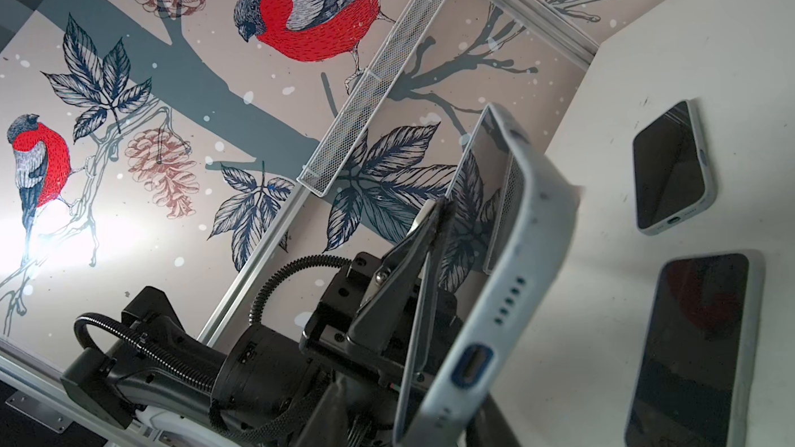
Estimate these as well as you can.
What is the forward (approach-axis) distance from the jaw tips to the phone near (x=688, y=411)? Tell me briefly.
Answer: 4.1 inches forward.
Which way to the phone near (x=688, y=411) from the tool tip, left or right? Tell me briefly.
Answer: The phone near (x=688, y=411)? right.
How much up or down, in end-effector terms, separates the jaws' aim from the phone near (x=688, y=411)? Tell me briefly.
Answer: Estimate: 6.0 inches down.
